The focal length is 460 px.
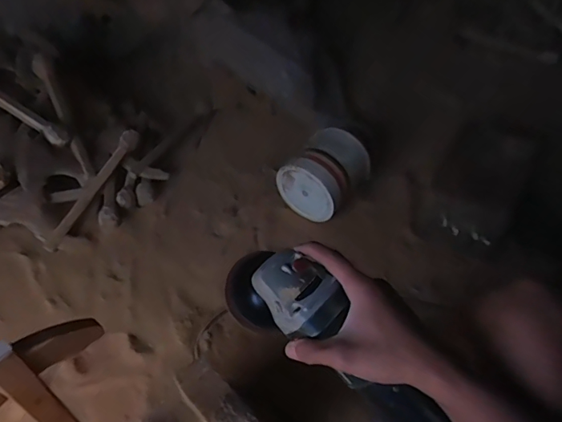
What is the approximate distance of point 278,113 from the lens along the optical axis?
4.832 ft

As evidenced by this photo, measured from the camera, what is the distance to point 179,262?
1.110 metres

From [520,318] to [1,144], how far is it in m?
1.204

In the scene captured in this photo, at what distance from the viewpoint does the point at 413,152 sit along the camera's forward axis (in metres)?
1.546

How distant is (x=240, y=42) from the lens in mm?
1380

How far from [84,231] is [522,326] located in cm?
102.7

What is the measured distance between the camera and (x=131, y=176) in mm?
1255

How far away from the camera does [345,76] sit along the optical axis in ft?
5.340

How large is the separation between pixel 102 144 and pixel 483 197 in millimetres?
1006

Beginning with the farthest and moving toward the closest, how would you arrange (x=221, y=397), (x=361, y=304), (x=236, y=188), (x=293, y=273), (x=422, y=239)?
(x=236, y=188) > (x=422, y=239) > (x=221, y=397) > (x=293, y=273) > (x=361, y=304)

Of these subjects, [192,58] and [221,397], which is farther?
[192,58]

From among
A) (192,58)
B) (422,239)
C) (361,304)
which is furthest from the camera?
(192,58)

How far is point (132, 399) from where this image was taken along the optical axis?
0.892m

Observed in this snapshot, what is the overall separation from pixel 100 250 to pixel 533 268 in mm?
1050

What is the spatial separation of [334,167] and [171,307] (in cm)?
50.7

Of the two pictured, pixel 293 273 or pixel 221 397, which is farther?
pixel 221 397

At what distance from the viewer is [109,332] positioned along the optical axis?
98.7 centimetres

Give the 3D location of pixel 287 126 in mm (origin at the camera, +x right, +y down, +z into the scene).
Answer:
(21, -273, 1481)

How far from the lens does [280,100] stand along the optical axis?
145.5cm

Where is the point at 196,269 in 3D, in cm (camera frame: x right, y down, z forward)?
(-20.1, 13.8, 109.4)

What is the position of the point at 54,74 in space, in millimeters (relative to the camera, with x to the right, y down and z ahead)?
(-596, -359, 1218)

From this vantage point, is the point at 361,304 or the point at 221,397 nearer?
the point at 361,304

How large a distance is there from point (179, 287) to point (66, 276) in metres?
0.273
